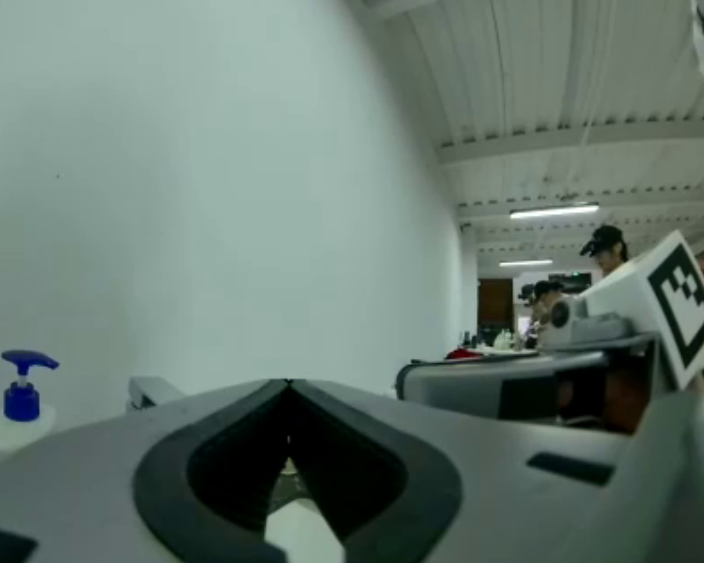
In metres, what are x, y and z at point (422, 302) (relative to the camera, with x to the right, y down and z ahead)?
(0.429, 0.133, 1.682)

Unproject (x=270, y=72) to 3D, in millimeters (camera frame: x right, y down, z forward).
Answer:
(-160, -464, 472)

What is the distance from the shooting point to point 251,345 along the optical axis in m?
0.451

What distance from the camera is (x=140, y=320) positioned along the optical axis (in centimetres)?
27.4

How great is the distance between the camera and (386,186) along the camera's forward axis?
44.92 inches

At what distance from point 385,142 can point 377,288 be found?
680 mm

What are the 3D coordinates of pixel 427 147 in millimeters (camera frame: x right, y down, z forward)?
(733, -1189, 2306)

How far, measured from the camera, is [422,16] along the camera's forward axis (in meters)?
1.337

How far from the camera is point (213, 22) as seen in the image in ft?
1.053

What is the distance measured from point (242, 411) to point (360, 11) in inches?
68.96

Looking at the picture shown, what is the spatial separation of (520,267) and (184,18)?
17.316 feet

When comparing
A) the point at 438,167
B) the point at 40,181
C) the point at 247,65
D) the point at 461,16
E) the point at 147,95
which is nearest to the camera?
the point at 40,181

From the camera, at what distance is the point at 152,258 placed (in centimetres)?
28.5

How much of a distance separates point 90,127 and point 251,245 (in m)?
0.308

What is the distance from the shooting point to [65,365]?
190 mm

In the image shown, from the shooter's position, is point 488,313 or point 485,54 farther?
point 488,313

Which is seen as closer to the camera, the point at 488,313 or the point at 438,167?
the point at 438,167

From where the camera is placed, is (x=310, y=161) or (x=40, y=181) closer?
(x=40, y=181)

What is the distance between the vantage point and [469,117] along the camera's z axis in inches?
91.98

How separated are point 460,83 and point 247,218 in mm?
2419

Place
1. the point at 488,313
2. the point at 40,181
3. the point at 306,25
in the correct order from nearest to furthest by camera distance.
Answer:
1. the point at 40,181
2. the point at 306,25
3. the point at 488,313

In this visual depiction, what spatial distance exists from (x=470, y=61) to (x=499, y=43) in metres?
0.264

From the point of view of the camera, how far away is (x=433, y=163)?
2.455m
